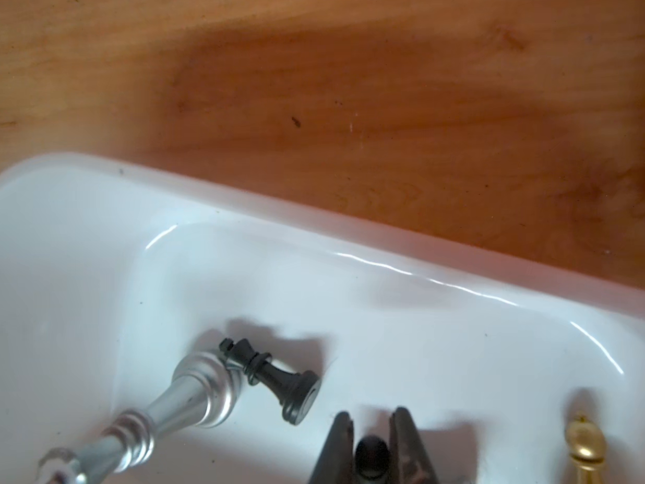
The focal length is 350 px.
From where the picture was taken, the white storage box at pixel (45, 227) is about 14.0 cm away.
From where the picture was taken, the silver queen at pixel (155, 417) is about 14.0 cm away.
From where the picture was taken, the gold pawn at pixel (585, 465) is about 11.1 cm away.
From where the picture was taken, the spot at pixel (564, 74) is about 11.9 cm away.
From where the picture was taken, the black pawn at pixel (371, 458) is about 8.7 cm away.
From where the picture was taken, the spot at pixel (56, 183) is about 12.3 cm away.
